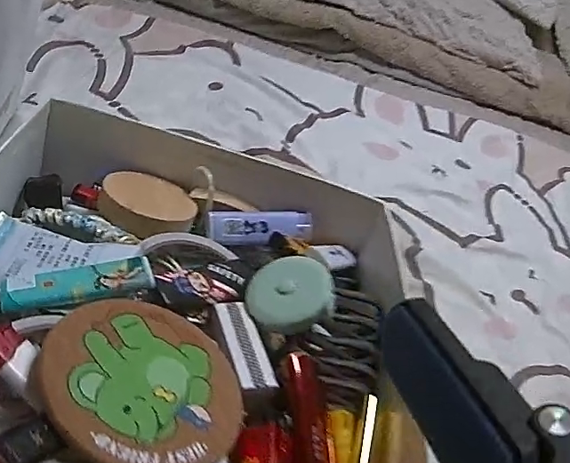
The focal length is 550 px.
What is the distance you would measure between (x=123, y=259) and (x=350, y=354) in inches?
5.58

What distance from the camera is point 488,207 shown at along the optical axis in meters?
0.652

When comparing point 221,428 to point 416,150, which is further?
point 416,150

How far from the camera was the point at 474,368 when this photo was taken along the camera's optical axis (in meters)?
0.095

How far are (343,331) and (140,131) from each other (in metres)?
0.197

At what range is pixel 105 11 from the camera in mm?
749

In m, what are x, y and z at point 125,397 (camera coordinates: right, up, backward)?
(-0.065, -0.073, -0.222)

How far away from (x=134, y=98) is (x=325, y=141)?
23.9 cm

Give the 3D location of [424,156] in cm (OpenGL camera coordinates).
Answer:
(18.8, 9.3, -70.7)

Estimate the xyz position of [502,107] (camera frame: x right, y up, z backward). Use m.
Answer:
(0.403, 0.203, -0.917)

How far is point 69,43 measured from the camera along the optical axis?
0.651 m

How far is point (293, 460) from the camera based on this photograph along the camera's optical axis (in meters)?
0.248

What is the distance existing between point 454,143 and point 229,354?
1.903ft

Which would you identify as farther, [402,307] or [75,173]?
[75,173]

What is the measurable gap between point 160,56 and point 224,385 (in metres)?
0.567

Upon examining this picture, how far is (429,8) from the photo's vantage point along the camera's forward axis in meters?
0.894

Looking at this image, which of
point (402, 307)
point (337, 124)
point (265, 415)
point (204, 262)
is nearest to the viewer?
point (402, 307)

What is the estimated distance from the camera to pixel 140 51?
70.0 centimetres

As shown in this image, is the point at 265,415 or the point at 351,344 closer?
the point at 265,415

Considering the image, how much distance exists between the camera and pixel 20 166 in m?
0.335

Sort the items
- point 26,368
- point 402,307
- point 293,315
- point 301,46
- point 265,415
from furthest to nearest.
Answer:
1. point 301,46
2. point 293,315
3. point 265,415
4. point 26,368
5. point 402,307

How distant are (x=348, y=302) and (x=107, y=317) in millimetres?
147

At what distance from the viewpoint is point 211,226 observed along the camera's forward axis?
371 mm
